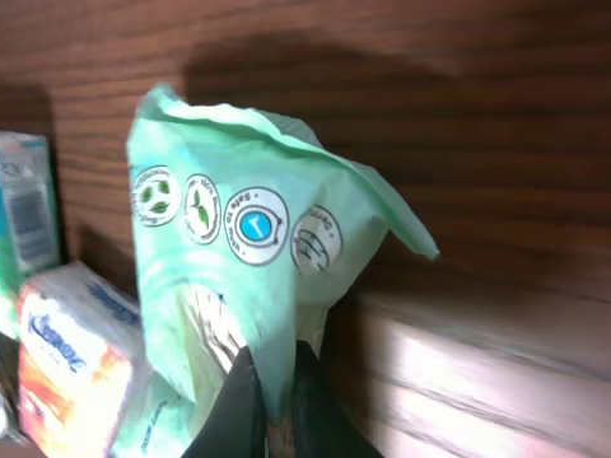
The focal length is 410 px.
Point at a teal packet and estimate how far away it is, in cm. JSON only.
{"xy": [265, 215], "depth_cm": 8.0}
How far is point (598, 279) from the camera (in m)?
0.080
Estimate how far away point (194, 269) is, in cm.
8.8
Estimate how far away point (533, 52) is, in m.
0.077
